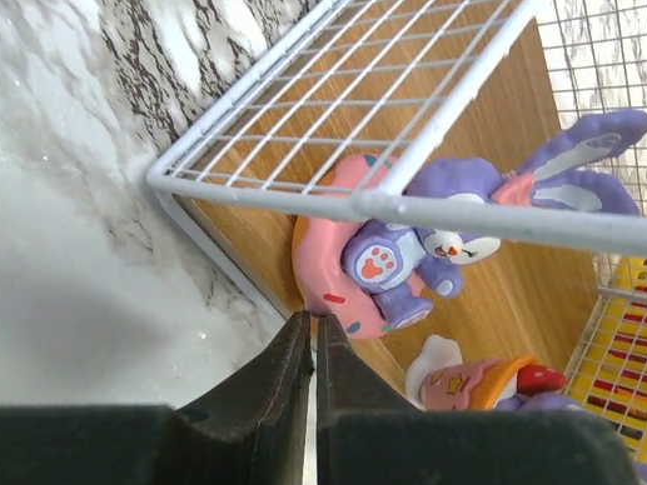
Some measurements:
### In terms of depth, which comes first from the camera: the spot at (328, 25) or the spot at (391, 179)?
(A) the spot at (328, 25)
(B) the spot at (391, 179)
B

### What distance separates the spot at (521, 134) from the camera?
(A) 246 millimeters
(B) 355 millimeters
A

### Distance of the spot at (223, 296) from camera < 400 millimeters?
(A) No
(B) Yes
B

